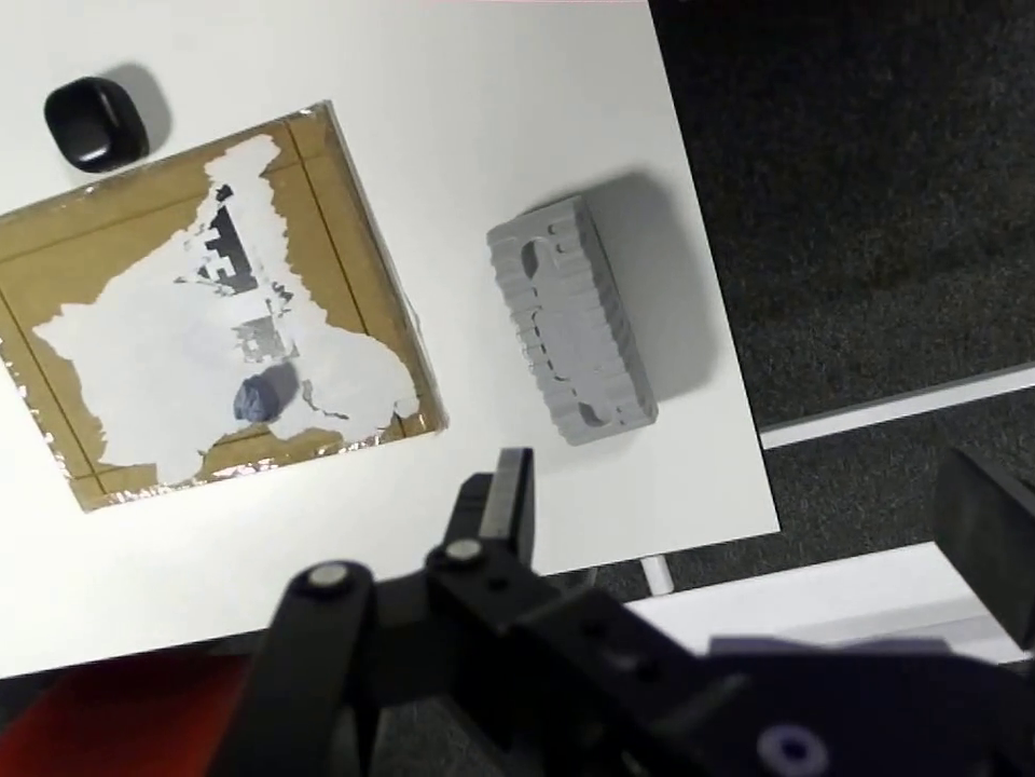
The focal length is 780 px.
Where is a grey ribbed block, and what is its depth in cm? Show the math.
Pixel: (573, 323)
Opposite edges: (531, 212), (611, 435)
Apparent span = sqrt((611 - 531)**2 + (435 - 212)**2) = 237 px
Physical span ~ 12.8 cm
Depth = focal length * physical span / apparent span = 780 * 12.8 / 237 = 42.1 cm
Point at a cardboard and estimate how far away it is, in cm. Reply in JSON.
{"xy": [187, 325], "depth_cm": 49.5}
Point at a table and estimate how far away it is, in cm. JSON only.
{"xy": [473, 98], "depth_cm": 43.1}
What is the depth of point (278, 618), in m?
0.101
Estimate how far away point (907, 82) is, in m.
1.070
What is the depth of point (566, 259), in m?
0.397
